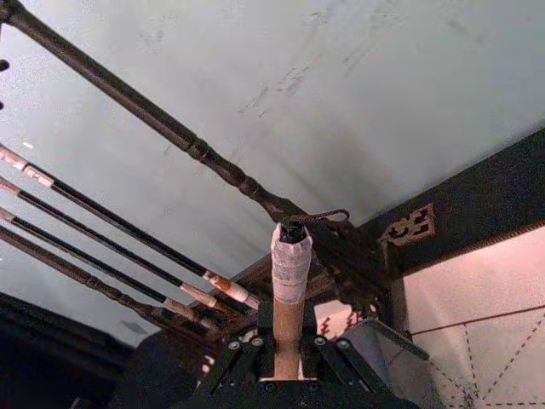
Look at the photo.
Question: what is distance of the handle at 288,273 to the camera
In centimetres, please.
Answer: 12.6 cm

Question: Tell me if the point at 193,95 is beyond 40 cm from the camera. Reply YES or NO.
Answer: NO

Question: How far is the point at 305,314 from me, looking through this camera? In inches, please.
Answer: 6.1 in

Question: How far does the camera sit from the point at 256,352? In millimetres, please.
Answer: 138 mm

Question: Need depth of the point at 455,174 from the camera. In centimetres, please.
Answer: 31.4 cm

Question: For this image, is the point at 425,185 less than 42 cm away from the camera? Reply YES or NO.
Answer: YES

